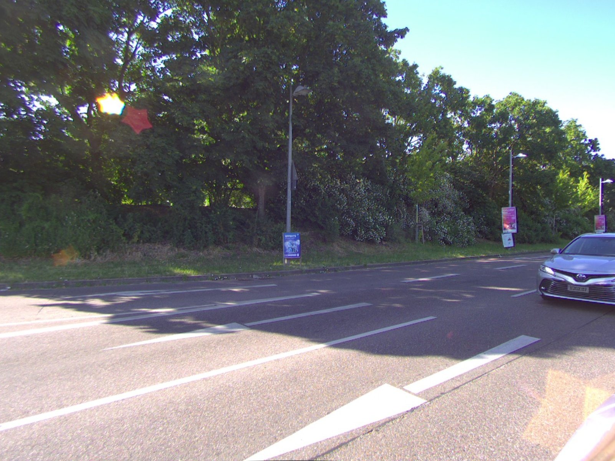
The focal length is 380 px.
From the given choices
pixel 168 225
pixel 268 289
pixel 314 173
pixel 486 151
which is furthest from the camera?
pixel 486 151

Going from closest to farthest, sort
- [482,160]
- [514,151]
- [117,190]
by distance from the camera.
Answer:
1. [117,190]
2. [514,151]
3. [482,160]

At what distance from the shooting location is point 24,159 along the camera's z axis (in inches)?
557

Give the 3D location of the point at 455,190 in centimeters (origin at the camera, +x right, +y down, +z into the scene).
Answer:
(1078, -279, 2816)

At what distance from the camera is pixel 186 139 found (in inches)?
517

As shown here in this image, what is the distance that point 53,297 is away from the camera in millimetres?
7859

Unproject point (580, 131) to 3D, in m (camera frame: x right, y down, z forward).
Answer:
(32.75, -11.39, 46.59)

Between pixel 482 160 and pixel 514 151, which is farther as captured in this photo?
pixel 482 160

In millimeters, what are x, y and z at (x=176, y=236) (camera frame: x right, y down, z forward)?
(-4932, 237, 14219)

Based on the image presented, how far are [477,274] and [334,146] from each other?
684 cm

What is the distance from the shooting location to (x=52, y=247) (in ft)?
37.6

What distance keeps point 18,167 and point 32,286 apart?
7.06m

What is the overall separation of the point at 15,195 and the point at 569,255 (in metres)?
16.4

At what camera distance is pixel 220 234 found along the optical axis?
14.9 m

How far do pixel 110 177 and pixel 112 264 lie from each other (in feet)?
27.4

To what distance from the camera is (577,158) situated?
49.6m

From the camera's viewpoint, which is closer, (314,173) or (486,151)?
(314,173)

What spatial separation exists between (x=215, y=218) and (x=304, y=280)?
5.70 metres

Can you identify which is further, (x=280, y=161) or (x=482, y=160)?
(x=482, y=160)

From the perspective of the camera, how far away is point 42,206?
12368 millimetres

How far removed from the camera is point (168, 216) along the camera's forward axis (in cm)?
1616

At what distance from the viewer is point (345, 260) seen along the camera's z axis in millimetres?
15016

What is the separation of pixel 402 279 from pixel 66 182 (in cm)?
1442
